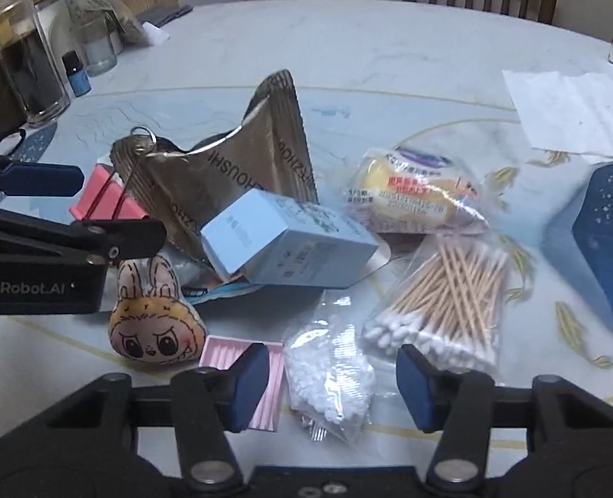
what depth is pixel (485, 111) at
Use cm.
29.6
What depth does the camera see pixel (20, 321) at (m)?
0.221
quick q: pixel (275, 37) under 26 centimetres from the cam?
No
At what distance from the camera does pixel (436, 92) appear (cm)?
31.9
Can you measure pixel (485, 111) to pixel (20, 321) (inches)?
14.8
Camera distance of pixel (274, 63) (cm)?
39.4
